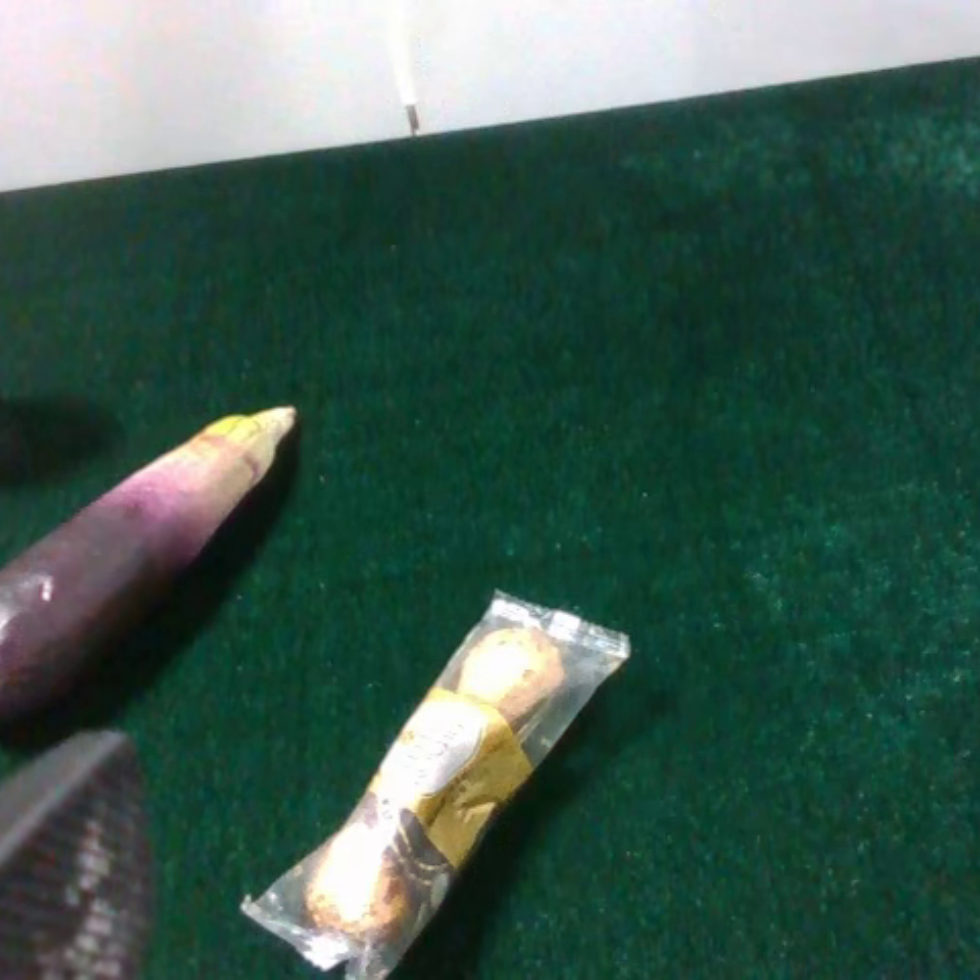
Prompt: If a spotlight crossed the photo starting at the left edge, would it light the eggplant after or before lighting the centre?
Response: before

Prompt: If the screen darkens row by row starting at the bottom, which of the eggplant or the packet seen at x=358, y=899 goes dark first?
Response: the packet

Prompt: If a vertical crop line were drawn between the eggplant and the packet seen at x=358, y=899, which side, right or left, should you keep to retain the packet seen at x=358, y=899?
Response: right

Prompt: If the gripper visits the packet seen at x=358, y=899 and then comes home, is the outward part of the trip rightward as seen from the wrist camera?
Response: no

